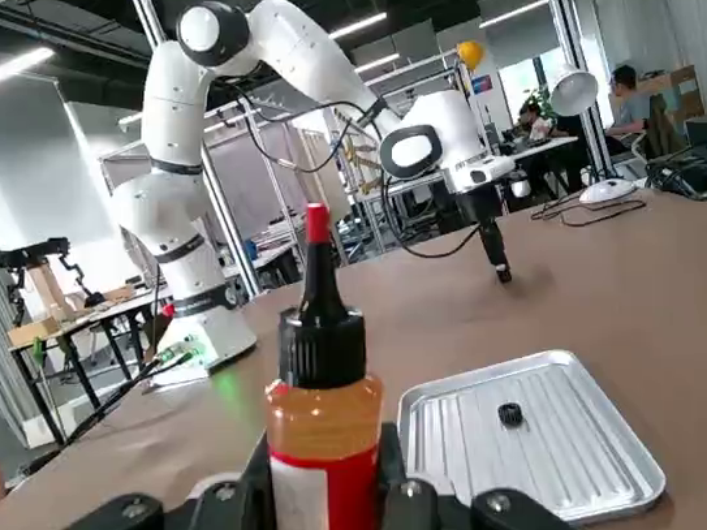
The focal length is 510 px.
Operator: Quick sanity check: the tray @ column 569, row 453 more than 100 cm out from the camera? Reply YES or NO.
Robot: NO
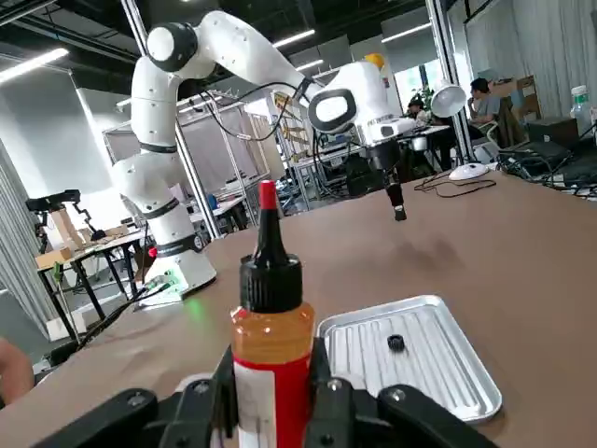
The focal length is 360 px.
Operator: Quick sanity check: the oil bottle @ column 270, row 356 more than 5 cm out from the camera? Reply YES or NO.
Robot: YES
